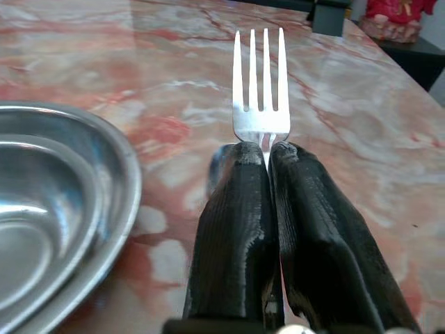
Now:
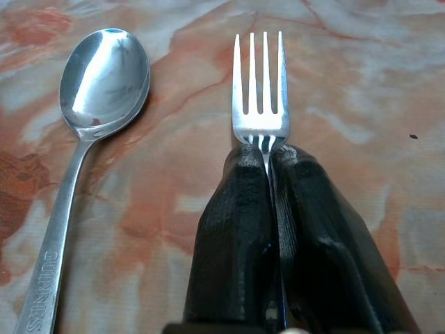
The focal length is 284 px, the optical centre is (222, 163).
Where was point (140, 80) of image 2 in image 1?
hidden
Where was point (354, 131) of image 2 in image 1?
[382, 221]
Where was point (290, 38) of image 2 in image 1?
[333, 157]
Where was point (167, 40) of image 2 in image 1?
hidden
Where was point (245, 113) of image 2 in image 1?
moved
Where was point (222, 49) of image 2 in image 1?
hidden
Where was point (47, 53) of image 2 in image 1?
[180, 149]
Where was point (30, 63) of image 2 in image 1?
[172, 156]
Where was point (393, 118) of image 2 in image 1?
[403, 215]
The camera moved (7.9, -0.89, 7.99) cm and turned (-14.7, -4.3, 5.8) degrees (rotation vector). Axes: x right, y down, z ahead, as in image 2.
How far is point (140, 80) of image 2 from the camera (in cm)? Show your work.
In image 1: hidden, so can't triangulate
Estimated depth ≈ 12.9 cm
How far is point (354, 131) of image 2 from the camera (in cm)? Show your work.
In image 1: (382, 221)
Lens distortion: small
Without the rotation = (382, 221) rotated by (14.7, 4.3, -5.8) degrees = (411, 130)
Shift in x = 411 - 354 = 57 px
Pixels from centre = 411 - 222 = 189 px
Depth = (focal length · move right - pixels from centre · move ahead) / shift = (284 · 7.9 - 189 · 7.99) / 57 = (2243.6 - 1510.11) / 57 = 733.49 / 57 = 12.9 cm
